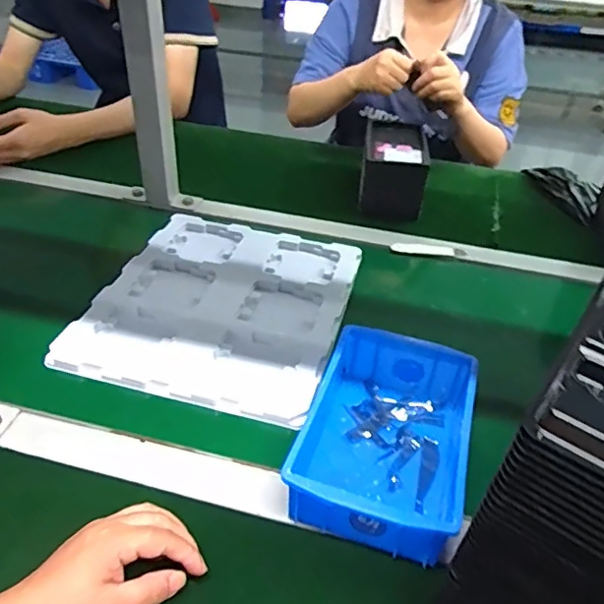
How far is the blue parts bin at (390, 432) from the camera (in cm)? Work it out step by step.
Opposite edges: (424, 340), (355, 542)
Actual size ≈ 18.7 cm
Apparent size = √((424 − 355)² + (542 − 340)²) = 213 px
Focal length ≈ 550 px
Depth = focal length × actual size / apparent size = 550 × 18.7 / 213 = 48.3 cm
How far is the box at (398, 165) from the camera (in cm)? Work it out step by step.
Opposite edges: (393, 122), (393, 221)
Actual size ≈ 16.1 cm
Apparent size = 221 − 122 = 99 px
Depth = focal length × actual size / apparent size = 550 × 16.1 / 99 = 89.4 cm
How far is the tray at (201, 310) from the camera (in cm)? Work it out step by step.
Opposite edges: (52, 342), (310, 404)
Actual size ≈ 32.0 cm
Apparent size = √((310 − 52)² + (404 − 342)²) = 265 px
Depth = focal length × actual size / apparent size = 550 × 32.0 / 265 = 66.4 cm
